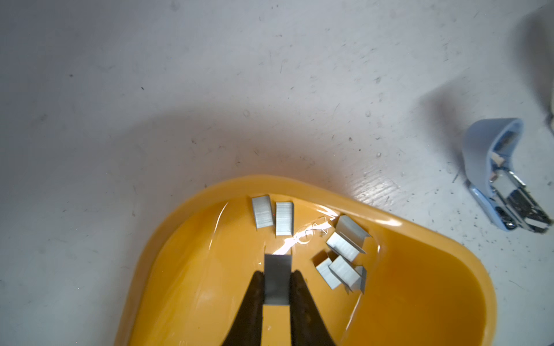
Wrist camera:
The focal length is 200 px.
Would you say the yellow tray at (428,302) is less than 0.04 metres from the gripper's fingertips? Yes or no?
No
